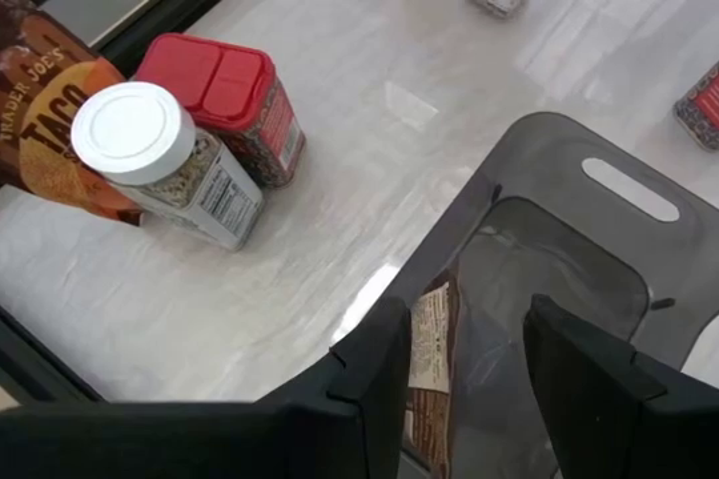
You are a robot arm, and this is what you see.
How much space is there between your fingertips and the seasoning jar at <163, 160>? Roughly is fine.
My estimate: 6 in.

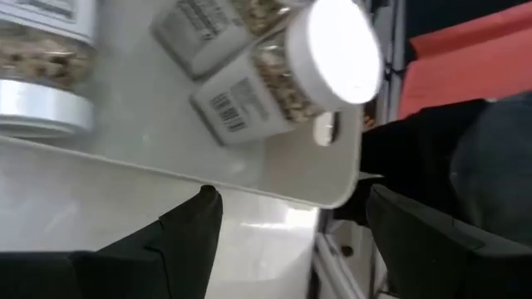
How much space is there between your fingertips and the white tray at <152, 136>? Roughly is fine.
My estimate: 4 in.

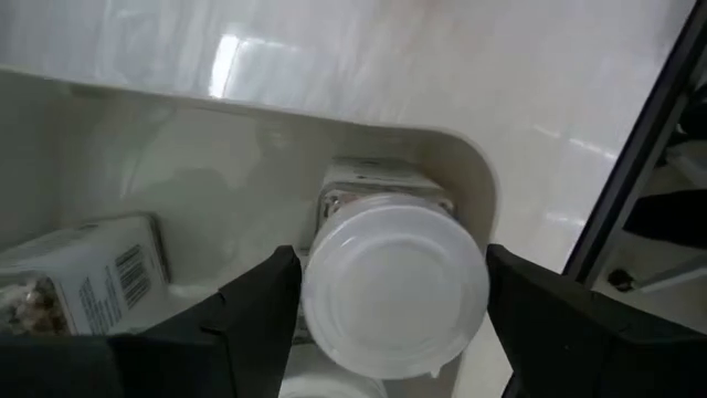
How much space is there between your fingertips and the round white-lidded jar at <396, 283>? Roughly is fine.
My estimate: 1 in.

